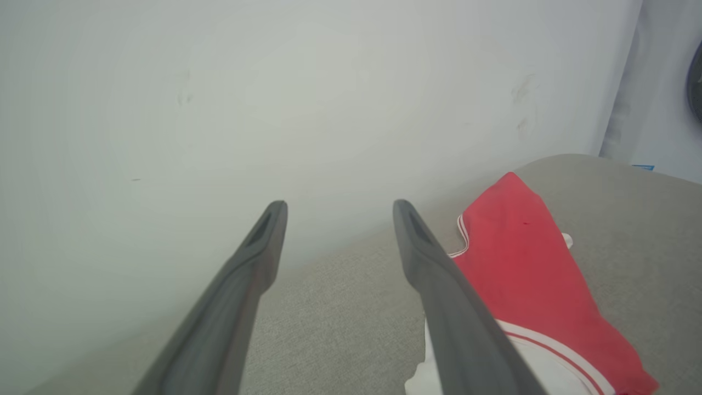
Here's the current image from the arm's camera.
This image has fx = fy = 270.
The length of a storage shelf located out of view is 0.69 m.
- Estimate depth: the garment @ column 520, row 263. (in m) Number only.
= 0.280
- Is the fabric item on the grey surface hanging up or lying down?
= Lying down
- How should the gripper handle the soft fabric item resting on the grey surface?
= Pinch a raised fold or edge of the fabric gently and lift it slowly to avoid snagging or stretching it.
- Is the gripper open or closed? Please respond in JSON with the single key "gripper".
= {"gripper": "open"}
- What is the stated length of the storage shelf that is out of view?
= The stated length of the storage shelf is 0.69 m.
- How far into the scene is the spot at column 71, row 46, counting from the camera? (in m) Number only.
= 0.303
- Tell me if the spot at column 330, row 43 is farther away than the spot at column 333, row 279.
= yes
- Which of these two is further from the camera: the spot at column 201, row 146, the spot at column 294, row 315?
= spot at column 201, row 146
